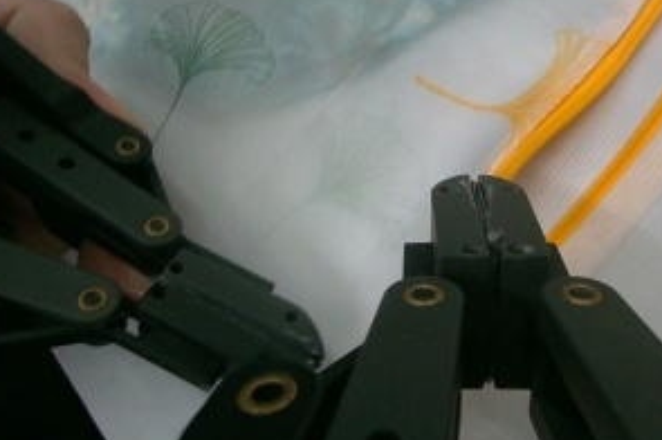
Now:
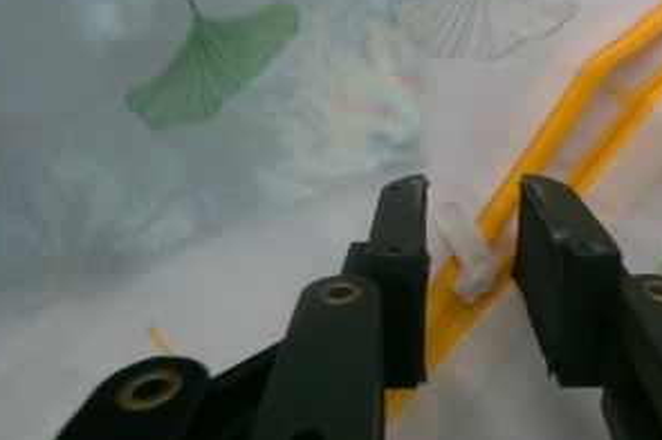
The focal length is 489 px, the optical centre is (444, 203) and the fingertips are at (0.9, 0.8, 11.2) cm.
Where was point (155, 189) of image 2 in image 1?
[391, 1]
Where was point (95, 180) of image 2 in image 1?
[336, 10]
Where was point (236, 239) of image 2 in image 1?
[474, 16]
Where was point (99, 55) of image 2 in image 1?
out of view
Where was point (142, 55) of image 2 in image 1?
out of view
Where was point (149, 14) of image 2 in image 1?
out of view
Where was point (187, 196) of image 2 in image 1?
out of view
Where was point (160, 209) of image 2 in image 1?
[401, 12]
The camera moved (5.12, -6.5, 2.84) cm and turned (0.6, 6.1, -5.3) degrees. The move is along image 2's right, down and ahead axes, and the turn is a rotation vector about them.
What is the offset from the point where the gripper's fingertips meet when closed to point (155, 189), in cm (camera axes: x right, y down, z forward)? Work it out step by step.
Match in image 1: (391, 1)
Lens distortion: small
Without the rotation = (391, 1) rotated by (-0.6, -6.1, 5.3) degrees = (357, -3)
Shift in x = 357 - 155 = 202 px
Pixels from centre = 357 - 444 = -87 px
Depth = (focal length * move right - pixels from centre * move ahead) / shift = (489 * 5.12 - (-87) * 2.84) / 202 = (2503.68 - (-247.08)) / 202 = 2750.76 / 202 = 13.6 cm
Right of the camera = (x - centre x) * depth / focal length = (155 - 444) * 13.6 / 489 = -8.0 cm
Down from the camera = (y - centre y) * depth / focal length = (189 - 203) * 13.6 / 489 = -0.4 cm
Offset = (right, down, depth) - fingertips = (-8.0, -0.4, 13.6) - (0.9, 0.8, 11.2) = (-8.9, -1.2, 2.4) cm
Between the fingers? no
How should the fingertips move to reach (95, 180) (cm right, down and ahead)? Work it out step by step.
Match in image 1: (336, 10)
Lens distortion: small
Without the rotation = (336, 10) rotated by (-0.6, -6.1, 5.3) degrees = (299, -1)
Shift in x = 299 - 95 = 204 px
Pixels from centre = 299 - 444 = -145 px
Depth = (focal length * move right - pixels from centre * move ahead) / shift = (489 * 5.12 - (-145) * 2.84) / 204 = (2503.68 - (-411.8)) / 204 = 2915.48 / 204 = 14.3 cm
Right of the camera = (x - centre x) * depth / focal length = (95 - 444) * 14.3 / 489 = -10.2 cm
Down from the camera = (y - centre y) * depth / focal length = (180 - 203) * 14.3 / 489 = -0.7 cm
Offset = (right, down, depth) - fingertips = (-10.2, -0.7, 14.3) - (0.9, 0.8, 11.2) = (-11.1, -1.5, 3.1) cm
Between the fingers? no
